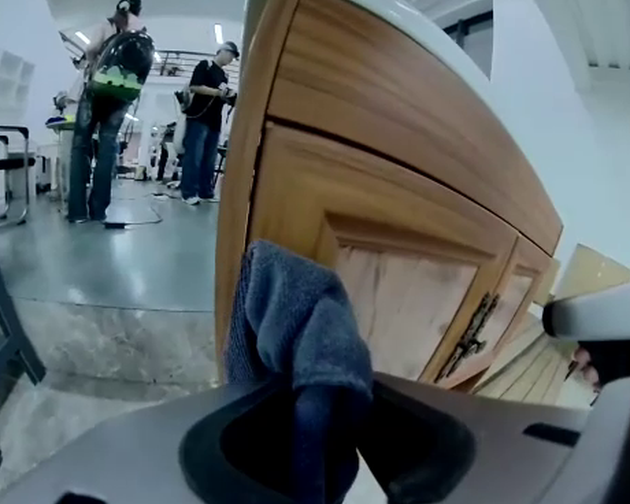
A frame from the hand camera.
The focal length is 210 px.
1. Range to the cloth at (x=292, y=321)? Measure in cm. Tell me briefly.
Roughly 7.9 cm.
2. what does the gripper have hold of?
a dark blue cloth
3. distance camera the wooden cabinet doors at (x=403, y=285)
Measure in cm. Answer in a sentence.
That's 14.6 cm.
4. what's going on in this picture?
a gripper is holding a dark blue cloth next to a wooden cabinet, with people standing in a bright room in the background.
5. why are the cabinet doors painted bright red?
they aren't red, the cabinet doors are brown wood.
